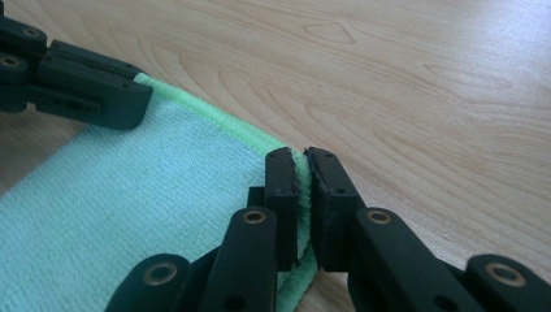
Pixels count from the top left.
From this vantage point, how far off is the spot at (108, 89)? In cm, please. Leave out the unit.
11.8

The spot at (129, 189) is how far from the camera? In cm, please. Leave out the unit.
10.1

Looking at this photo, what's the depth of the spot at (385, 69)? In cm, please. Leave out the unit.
14.1

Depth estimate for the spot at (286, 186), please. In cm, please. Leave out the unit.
7.6

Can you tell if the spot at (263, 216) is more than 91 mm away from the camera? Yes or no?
no

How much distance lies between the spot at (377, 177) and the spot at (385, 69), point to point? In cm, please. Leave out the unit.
6.0

